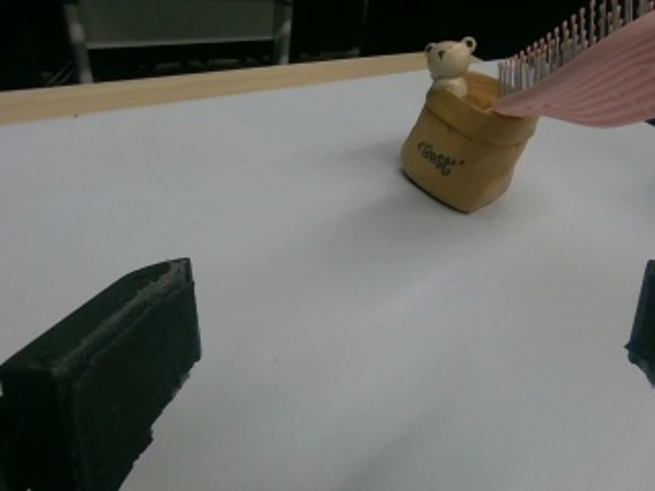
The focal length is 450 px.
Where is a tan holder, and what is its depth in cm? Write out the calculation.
Location: (463, 148)
Edge pixels: (418, 117), (514, 163)
Apparent size = √((514 - 418)² + (163 - 117)²) = 106 px
Physical size ≈ 7.4 cm
Depth = focal length × physical size / apparent size = 450 × 7.4 / 106 = 31.4 cm
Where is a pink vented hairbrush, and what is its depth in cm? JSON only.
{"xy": [641, 56], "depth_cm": 17.9}
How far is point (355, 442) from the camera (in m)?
0.181
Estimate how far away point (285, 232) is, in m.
0.269
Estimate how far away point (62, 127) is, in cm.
30.4
